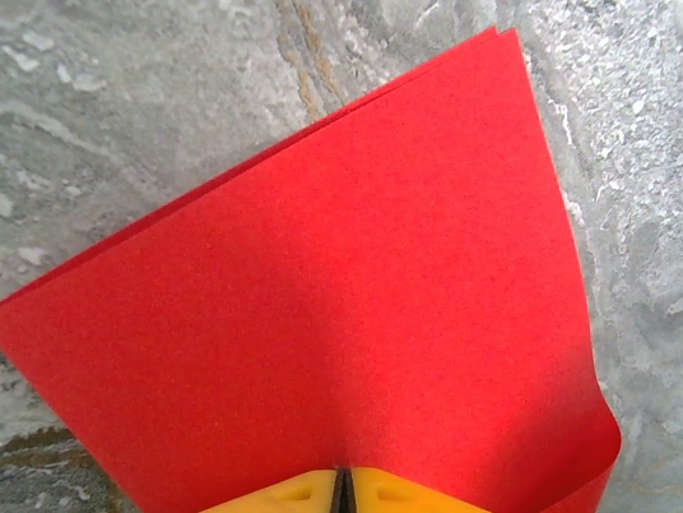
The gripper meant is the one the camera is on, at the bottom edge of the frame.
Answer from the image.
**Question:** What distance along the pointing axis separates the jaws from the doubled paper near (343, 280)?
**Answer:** 0.7 cm

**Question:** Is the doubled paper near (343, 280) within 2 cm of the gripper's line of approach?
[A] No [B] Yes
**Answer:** A

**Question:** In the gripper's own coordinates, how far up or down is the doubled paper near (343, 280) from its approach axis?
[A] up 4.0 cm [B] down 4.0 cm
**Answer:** A

